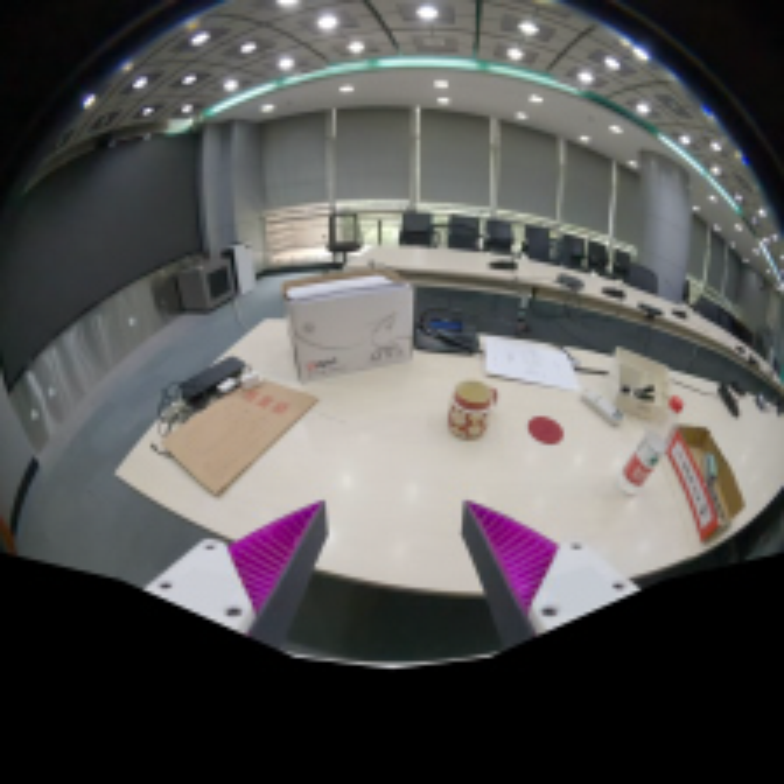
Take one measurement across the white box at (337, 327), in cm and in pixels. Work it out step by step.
Actual size ≈ 30.3 cm
Opposite edges: (293, 334), (411, 317)
Size in the image = √((411 - 293)² + (334 - 317)²) = 119 px
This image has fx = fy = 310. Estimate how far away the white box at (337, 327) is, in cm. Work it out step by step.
Depth = focal length × actual size / size in the image = 310 × 30.3 / 119 = 78.9 cm
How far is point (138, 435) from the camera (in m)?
1.573
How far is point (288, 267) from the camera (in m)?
4.902
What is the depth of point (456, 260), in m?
2.149
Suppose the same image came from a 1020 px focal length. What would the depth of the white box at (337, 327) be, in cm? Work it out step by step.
Depth = focal length × actual size / size in the image = 1020 × 30.3 / 119 = 259.7 cm
